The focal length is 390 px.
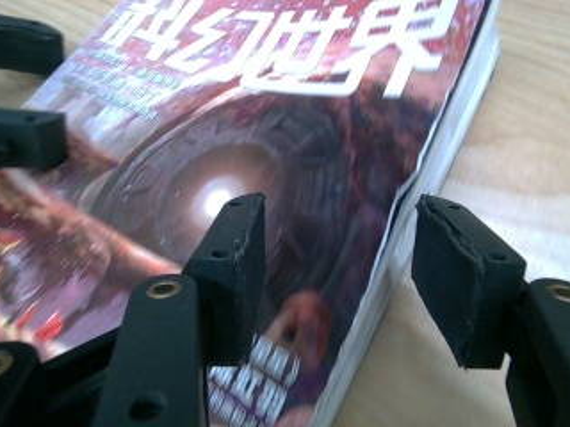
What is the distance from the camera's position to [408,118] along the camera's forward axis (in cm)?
11.0

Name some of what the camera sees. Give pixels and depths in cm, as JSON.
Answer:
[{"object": "magazine", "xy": [225, 114], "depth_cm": 15.6}]

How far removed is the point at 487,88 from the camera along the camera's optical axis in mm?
149

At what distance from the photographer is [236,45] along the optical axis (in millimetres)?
172

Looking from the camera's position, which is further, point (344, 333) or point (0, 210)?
point (0, 210)

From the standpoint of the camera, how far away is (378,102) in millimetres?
119

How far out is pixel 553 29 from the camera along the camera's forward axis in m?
0.15

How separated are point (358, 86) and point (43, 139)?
122 millimetres

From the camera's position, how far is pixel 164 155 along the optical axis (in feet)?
0.52

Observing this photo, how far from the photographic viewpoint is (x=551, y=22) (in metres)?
0.15

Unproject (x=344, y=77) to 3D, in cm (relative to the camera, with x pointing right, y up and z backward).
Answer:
(2.1, 4.7, -13.2)

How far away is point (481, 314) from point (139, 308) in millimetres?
63

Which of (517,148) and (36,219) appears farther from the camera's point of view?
(36,219)

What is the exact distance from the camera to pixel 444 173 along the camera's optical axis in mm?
133

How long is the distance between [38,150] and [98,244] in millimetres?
46

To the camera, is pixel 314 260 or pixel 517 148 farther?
pixel 517 148

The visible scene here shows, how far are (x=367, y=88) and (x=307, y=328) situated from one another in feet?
0.25

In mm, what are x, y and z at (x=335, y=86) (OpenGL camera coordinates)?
(18, 44, -132)
